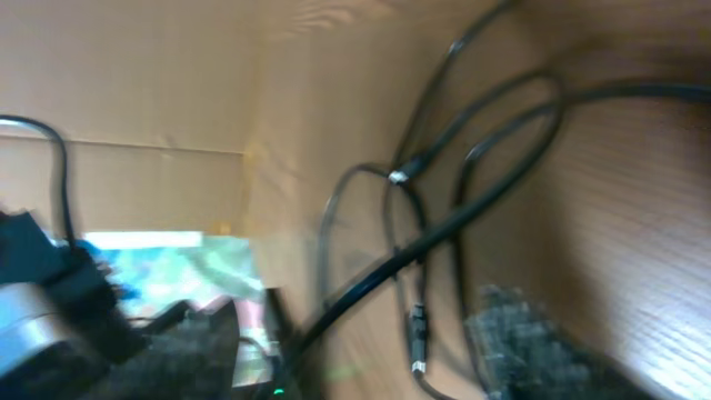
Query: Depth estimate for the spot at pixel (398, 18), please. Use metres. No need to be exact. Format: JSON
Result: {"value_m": 0.26}
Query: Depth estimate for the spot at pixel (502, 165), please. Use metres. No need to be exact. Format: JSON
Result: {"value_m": 0.17}
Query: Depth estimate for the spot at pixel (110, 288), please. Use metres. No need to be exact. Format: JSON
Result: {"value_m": 0.12}
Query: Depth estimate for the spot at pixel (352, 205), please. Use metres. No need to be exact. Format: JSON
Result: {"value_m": 0.33}
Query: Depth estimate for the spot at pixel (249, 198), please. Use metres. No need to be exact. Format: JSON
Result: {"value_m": 0.84}
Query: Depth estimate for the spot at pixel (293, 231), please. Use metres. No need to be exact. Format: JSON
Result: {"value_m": 0.50}
